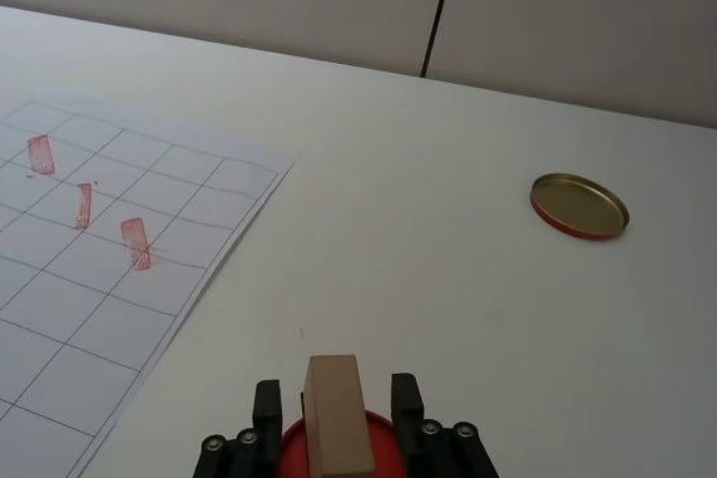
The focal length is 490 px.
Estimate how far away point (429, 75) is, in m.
0.477
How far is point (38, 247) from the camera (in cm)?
28.4
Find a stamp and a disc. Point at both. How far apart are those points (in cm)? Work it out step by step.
Stamp: pixel (340, 424), depth ≈ 15.4 cm
Disc: pixel (578, 205), depth ≈ 36.4 cm
Gap across the image ≈ 20.6 cm
Depth gap = 36.4 − 15.4 = 21.0 cm
Straight-line distance = √(gap across the image² + depth gap²) = √(20.6² + 21.0²) = 29.4 cm
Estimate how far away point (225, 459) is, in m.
0.140
